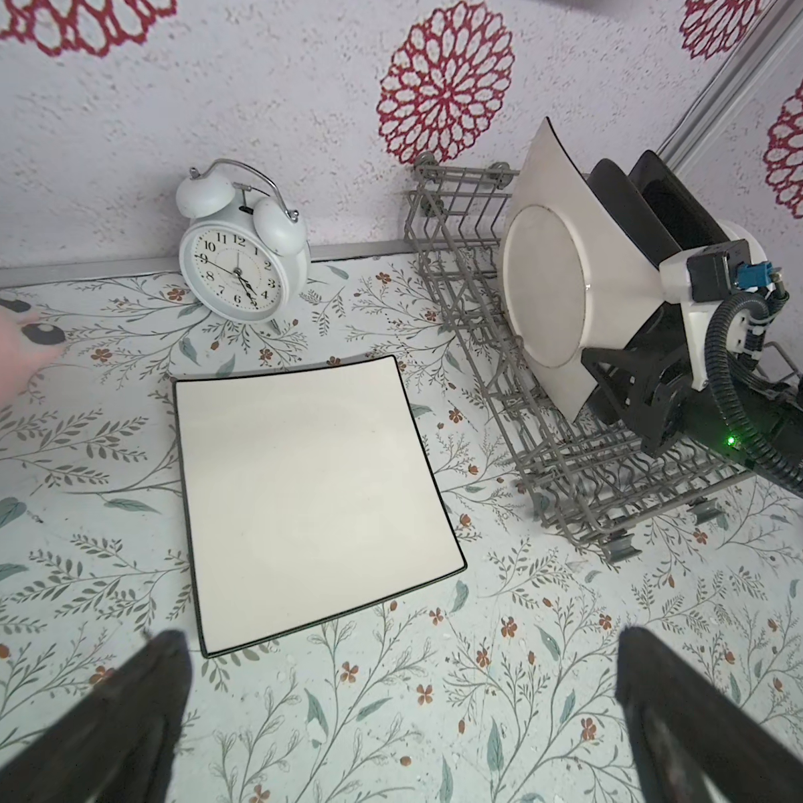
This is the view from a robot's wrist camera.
The along-axis distance from the fingertips to the standing square plate at (563, 292) works out to fourteen inches.
With the gripper as reference, the standing square plate at (563, 292) sits to the right.
